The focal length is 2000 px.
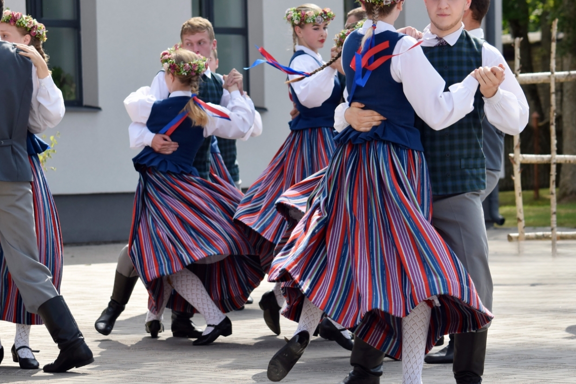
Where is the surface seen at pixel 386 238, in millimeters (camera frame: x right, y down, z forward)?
(371, 175, 7512)

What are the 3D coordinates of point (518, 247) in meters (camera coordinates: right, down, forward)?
(2.60, 0.62, 22.50)

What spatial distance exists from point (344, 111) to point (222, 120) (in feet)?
13.4

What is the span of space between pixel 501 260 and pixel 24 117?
12.2 meters

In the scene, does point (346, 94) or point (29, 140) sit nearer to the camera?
point (346, 94)

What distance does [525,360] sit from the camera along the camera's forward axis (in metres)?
9.97

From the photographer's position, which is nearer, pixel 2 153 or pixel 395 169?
pixel 395 169

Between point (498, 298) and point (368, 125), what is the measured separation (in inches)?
300

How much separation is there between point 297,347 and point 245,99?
4.76 m

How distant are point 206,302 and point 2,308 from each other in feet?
6.57

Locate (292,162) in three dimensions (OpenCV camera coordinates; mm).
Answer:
(26, -178, 11956)

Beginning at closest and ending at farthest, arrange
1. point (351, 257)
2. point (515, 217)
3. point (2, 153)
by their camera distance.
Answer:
point (351, 257)
point (2, 153)
point (515, 217)

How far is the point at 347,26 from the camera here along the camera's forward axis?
11.8 m

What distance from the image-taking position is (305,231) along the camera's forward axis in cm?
809

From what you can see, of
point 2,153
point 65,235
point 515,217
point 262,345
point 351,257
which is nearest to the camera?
point 351,257

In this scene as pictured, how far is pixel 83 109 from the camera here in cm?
2327

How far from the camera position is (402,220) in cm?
750

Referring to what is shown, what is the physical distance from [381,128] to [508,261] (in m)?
13.3

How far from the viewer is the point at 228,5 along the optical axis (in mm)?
25838

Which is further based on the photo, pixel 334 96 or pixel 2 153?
pixel 334 96

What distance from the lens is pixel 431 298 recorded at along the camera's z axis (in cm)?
740

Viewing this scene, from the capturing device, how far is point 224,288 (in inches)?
468

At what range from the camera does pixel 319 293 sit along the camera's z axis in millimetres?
7610
